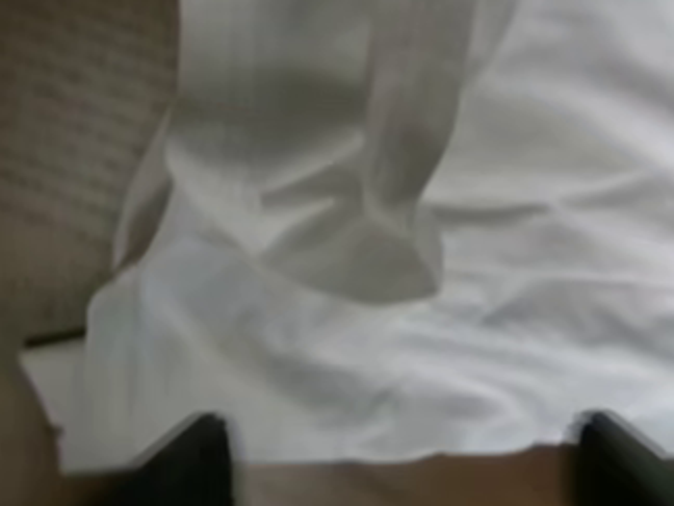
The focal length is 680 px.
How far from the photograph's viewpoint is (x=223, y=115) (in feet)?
0.587

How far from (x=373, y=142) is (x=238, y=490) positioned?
0.459 ft

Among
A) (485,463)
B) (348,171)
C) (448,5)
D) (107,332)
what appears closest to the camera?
(448,5)

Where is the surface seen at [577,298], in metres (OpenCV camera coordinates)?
(0.081, 0.015, 0.222)

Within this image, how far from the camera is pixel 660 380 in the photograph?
9.55 inches

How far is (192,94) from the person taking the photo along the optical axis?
0.579ft

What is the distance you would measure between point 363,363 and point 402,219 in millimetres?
58

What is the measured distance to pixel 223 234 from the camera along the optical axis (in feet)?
0.639

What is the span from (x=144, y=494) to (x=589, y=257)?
17.7 centimetres

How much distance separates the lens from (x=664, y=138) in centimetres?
19.5

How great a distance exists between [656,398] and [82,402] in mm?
201

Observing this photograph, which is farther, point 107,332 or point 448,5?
point 107,332

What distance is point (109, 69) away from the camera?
0.175 metres

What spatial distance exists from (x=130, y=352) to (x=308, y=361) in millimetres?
55

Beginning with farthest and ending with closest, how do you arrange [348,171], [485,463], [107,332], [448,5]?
[485,463], [107,332], [348,171], [448,5]

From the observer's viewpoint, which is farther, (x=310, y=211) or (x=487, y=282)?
(x=487, y=282)

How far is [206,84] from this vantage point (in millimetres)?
175

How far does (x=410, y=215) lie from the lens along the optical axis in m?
0.190

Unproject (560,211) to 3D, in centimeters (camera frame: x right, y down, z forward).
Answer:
(7.0, -1.3, 20.5)

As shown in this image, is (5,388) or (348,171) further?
(5,388)

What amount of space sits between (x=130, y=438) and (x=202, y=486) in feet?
0.523

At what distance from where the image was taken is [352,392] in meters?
0.232

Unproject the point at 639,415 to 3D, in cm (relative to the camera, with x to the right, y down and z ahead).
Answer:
(11.5, 6.2, 25.0)
